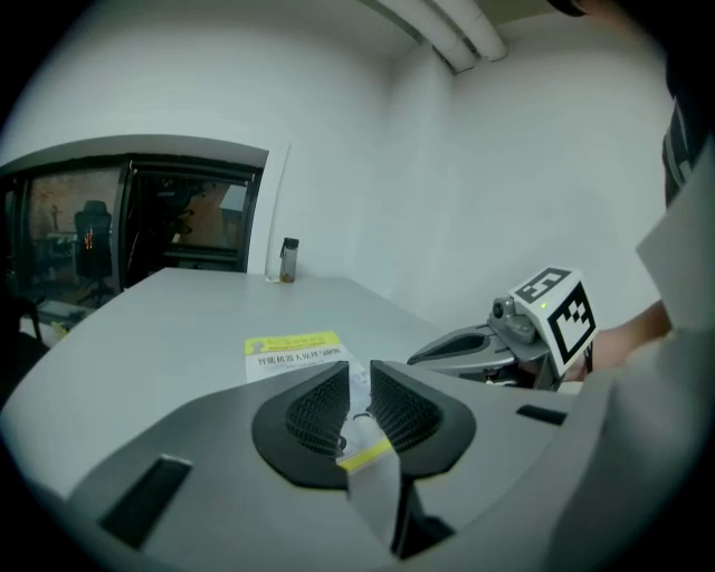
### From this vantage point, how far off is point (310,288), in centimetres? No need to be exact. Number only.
72

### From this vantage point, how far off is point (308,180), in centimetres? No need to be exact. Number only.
78

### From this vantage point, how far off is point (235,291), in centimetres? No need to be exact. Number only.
51

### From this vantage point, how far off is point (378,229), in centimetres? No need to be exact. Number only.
88

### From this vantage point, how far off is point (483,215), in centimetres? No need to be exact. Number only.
64

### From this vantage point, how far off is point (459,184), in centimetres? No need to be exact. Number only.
71

